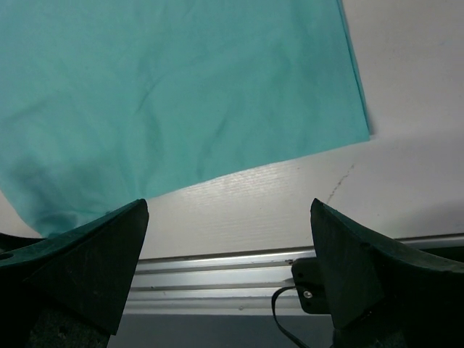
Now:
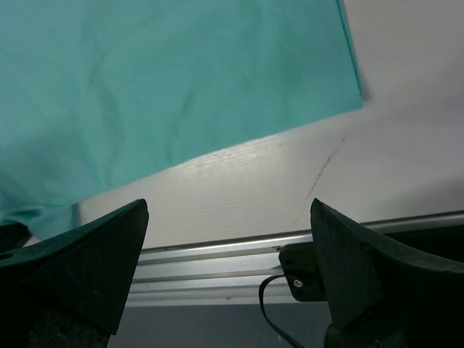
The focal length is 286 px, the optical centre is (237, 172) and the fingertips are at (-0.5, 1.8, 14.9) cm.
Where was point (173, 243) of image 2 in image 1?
[193, 253]
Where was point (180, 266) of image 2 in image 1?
[197, 275]
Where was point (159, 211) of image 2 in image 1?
[185, 222]
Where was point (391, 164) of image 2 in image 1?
[395, 189]
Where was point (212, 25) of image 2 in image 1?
[248, 67]
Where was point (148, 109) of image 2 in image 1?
[187, 132]
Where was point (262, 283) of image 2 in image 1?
[273, 295]
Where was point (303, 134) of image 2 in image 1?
[318, 161]
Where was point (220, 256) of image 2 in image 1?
[235, 267]
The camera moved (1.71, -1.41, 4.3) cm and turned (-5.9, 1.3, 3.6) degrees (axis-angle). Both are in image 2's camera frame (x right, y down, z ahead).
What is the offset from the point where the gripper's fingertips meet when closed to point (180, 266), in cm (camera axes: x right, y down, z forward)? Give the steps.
Match in image 1: (197, 275)
Lens distortion: small
Without the rotation = (197, 275) rotated by (5.9, -1.3, -3.6) degrees = (197, 246)
Shift in y = 246 - 266 = -20 px
Pixels from centre = 246 - 172 = 74 px
Depth = (focal length × move down - pixels from centre × move ahead) / shift = (286 × (-1.41) - 74 × 4.3) / (-20) = (-403.26 - 318.2) / (-20) = -721.46 / (-20) = 36.1 cm
Right of the camera = (x - centre x) × depth / focal length = (180 - 237) × 36.1 / 286 = -7.2 cm
Down from the camera = (y - centre y) × depth / focal length = (266 - 172) × 36.1 / 286 = 11.9 cm
Offset = (right, down, depth) - fingertips = (-7.2, 11.9, 36.1) - (-0.5, 1.8, 14.9) = (-6.7, 10.1, 21.2) cm
Between the fingers? no
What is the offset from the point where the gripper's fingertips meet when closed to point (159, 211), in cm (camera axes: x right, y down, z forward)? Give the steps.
Match in image 1: (185, 222)
Lens distortion: small
Without the rotation = (185, 222) rotated by (5.9, -1.3, -3.6) degrees = (181, 196)
Shift in x = 181 - 159 = 22 px
Pixels from centre = 181 - 237 = -56 px
Depth = (focal length × move right - pixels from centre × move ahead) / shift = (286 × 1.71 - (-56) × 4.3) / 22 = (489.06 - (-240.8)) / 22 = 729.86 / 22 = 33.2 cm
Right of the camera = (x - centre x) × depth / focal length = (159 - 237) × 33.2 / 286 = -9.1 cm
Down from the camera = (y - centre y) × depth / focal length = (211 - 172) × 33.2 / 286 = 4.5 cm
Offset = (right, down, depth) - fingertips = (-9.1, 4.5, 33.2) - (-0.5, 1.8, 14.9) = (-8.6, 2.7, 18.3) cm
Between the fingers? no
